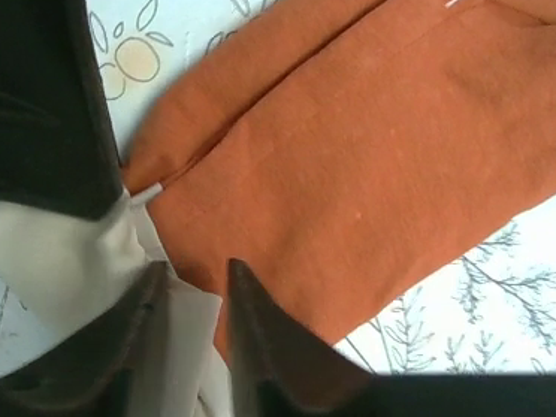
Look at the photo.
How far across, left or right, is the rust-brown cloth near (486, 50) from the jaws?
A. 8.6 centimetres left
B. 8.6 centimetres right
B.

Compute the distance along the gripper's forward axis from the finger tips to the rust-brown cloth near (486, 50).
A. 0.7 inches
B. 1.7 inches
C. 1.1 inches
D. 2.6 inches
D.

